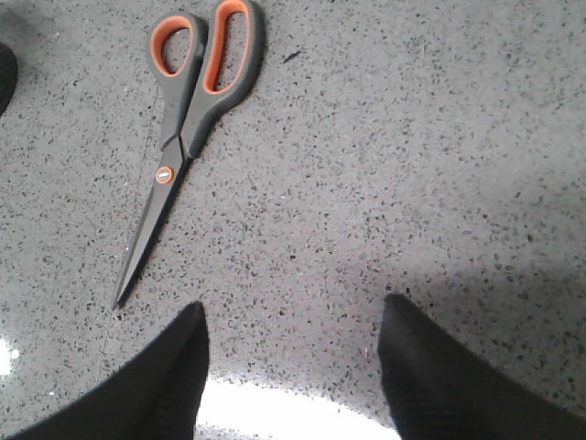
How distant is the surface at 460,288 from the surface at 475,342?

Roughly 2.4cm.

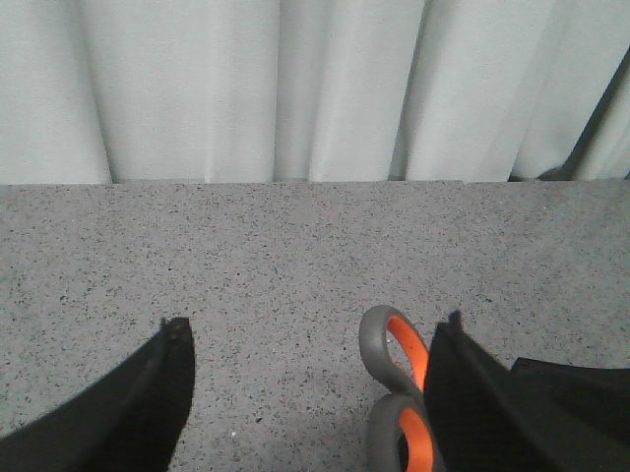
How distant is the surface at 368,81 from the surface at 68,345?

Roughly 32.5cm.

